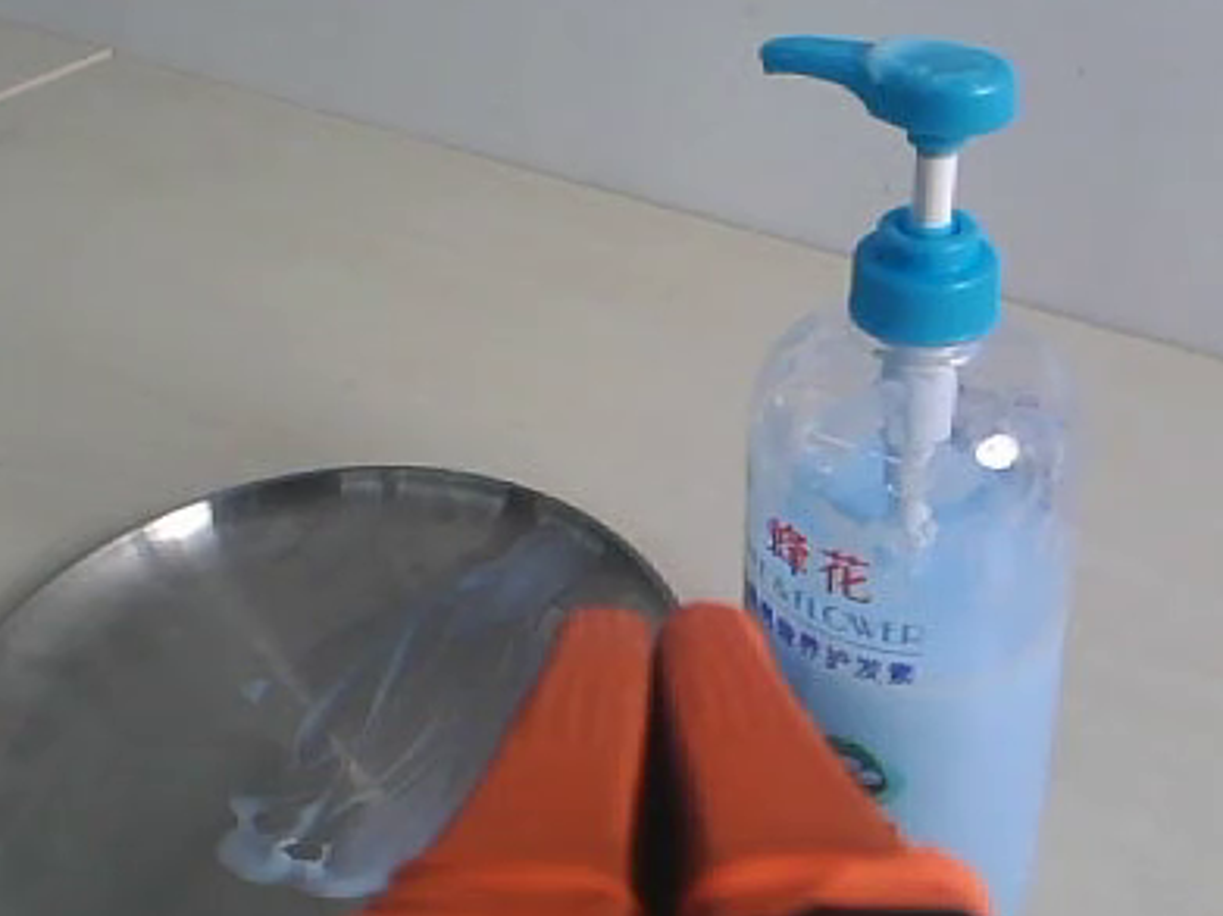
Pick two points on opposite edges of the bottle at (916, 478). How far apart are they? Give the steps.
Physical size ≈ 7.7 cm
Edge pixels: (748, 474), (1064, 482)
Size in the image = √((1064 − 748)² + (482 − 474)²) = 316 px
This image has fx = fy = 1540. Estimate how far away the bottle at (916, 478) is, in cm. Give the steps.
Depth = focal length × physical size / size in the image = 1540 × 7.7 / 316 = 37.5 cm
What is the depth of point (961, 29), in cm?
70.4
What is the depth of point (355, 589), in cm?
58.7
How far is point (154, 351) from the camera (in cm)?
74.3
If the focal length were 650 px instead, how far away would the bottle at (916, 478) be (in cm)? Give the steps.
Depth = focal length × physical size / size in the image = 650 × 7.7 / 316 = 15.8 cm
